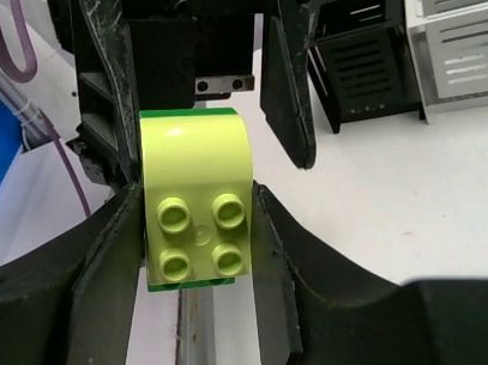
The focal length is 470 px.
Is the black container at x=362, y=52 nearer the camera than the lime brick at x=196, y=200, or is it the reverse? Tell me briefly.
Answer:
Pretty sure it's the lime brick.
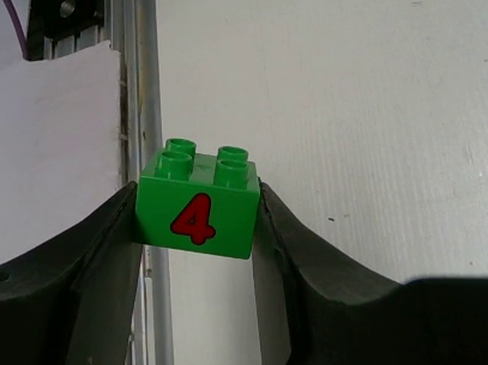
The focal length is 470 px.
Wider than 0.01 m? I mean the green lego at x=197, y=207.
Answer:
Yes.
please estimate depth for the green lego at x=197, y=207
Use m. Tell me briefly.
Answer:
Estimated at 0.123 m.
